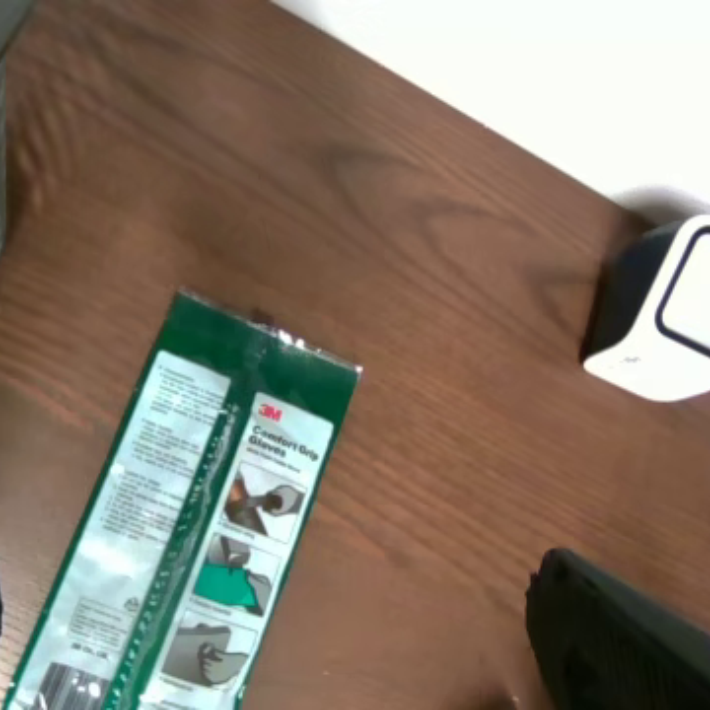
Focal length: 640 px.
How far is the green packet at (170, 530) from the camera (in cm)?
40.9
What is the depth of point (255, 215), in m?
0.46
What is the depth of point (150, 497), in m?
0.40
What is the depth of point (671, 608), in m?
0.50
